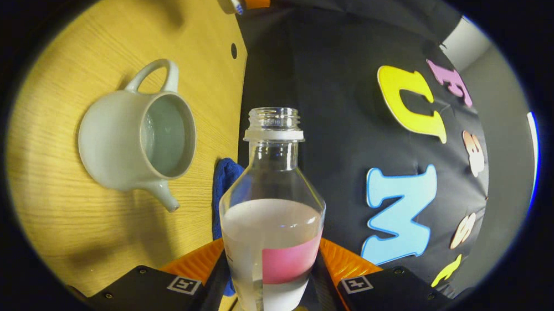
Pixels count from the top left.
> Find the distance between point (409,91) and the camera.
441 mm
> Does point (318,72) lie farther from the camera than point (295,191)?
yes
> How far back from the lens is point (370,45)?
484 mm
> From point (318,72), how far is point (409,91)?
333 mm
